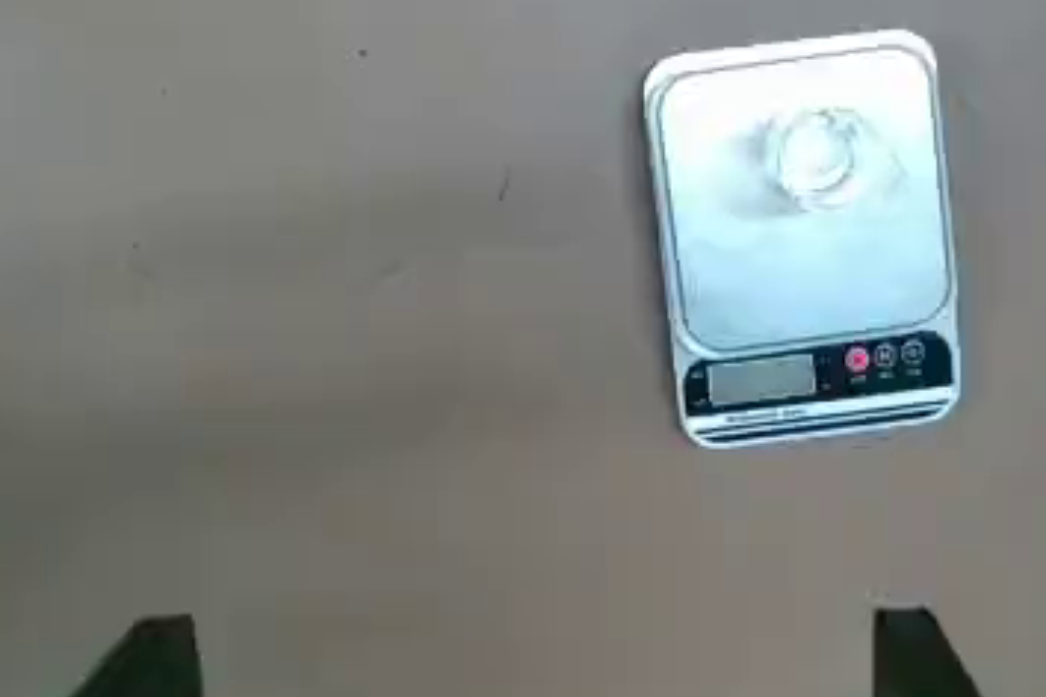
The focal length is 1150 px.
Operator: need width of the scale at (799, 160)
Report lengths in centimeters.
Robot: That'd be about 14.3 cm.
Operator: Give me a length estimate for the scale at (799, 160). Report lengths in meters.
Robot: Somewhere around 0.203 m.
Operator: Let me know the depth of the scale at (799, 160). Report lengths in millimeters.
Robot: Maybe 559 mm.
